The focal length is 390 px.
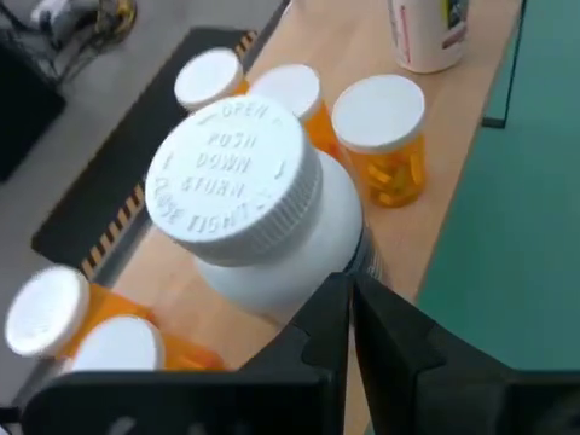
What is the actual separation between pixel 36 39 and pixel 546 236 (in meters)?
3.48

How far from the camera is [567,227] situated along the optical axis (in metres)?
0.33

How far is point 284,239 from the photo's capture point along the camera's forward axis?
0.11m

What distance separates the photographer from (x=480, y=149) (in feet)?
1.28

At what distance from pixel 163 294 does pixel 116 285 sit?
4.3cm

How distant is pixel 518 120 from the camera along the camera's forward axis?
0.39m

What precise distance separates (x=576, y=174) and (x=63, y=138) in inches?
99.73

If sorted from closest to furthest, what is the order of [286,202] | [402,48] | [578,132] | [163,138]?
[286,202] → [402,48] → [578,132] → [163,138]

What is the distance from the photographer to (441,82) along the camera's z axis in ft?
0.87

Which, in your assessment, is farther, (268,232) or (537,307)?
(537,307)

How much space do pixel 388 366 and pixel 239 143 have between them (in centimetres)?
7.0

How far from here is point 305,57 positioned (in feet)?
1.06

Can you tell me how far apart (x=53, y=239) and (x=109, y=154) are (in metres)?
0.49

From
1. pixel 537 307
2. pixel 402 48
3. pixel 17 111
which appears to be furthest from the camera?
pixel 17 111

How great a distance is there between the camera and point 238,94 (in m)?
0.24

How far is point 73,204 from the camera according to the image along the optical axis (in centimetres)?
196.9

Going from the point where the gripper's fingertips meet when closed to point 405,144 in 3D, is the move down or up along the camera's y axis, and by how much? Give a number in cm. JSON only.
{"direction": "up", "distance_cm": 5.4}

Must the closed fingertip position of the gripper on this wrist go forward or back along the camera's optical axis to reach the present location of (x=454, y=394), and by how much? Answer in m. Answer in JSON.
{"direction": "back", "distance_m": 0.064}

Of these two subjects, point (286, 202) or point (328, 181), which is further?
point (328, 181)

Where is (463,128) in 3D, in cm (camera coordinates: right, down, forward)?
(11.1, -5.7, 24.3)

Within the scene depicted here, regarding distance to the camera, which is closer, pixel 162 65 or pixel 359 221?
pixel 359 221

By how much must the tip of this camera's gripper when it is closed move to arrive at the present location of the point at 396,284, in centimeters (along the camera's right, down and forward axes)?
(4.2, 1.7, 10.4)

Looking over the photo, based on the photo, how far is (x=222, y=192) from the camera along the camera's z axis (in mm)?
103

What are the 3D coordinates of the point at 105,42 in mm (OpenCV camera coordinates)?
(-1218, -1159, 2672)

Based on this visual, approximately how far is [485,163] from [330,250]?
12.75 inches

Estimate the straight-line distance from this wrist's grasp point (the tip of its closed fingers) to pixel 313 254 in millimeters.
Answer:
17

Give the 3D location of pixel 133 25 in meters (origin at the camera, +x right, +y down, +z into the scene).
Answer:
(-1.029, -1.267, 2.651)
